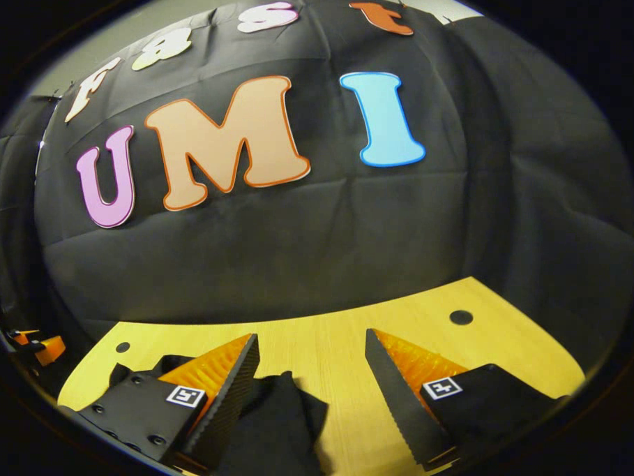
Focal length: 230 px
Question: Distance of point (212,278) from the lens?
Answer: Its depth is about 0.525 meters.

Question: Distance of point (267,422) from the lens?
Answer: Its depth is about 0.217 meters.

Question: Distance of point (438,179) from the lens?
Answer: Its depth is about 0.521 meters.

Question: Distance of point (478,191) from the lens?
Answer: Its depth is about 0.546 meters.

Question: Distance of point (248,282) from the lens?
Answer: Its depth is about 0.537 meters.

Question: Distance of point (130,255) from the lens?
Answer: Its depth is about 0.481 meters.

